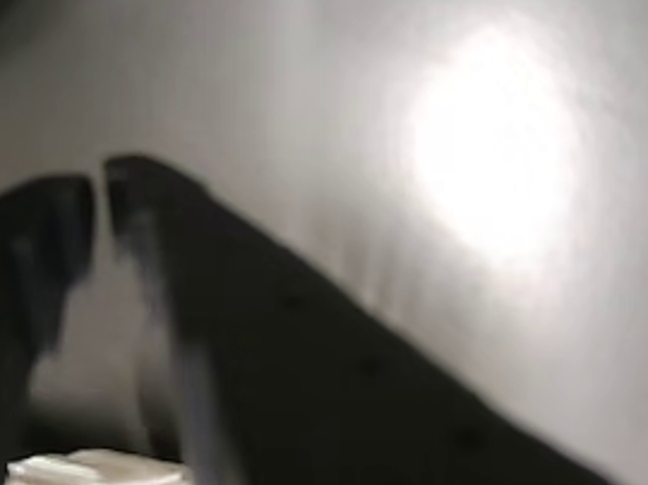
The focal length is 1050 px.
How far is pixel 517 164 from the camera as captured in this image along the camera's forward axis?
14.7 centimetres

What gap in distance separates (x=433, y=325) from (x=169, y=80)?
60 mm

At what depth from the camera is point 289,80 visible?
0.160 metres

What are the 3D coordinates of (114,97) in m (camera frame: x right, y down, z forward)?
(-0.037, -0.026, 0.181)

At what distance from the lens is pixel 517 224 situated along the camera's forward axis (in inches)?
6.01

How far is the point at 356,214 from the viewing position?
0.168 metres

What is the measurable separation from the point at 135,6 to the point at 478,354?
8.1cm

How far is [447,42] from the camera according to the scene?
14.2cm

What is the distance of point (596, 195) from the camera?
14.3cm

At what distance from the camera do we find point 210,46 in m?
0.164

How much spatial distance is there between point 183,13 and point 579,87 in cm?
6.5

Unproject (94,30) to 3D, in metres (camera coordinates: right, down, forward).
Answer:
(-0.039, -0.037, 0.174)

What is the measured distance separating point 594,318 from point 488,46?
0.045 metres

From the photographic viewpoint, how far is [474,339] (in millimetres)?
169

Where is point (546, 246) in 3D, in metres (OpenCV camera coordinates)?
(0.033, 0.000, 0.152)

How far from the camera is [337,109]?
15.8 centimetres

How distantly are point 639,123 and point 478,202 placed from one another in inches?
1.20
